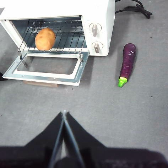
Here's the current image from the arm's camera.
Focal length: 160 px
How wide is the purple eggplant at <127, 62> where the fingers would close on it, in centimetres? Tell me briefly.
3.8 cm
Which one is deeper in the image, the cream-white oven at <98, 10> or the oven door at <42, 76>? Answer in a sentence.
The oven door is farther.
